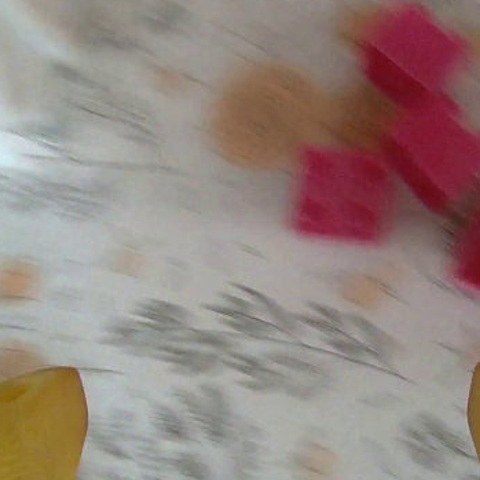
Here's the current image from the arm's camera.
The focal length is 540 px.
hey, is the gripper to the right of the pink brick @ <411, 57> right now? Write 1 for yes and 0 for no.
0
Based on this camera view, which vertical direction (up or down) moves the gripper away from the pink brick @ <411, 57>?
down
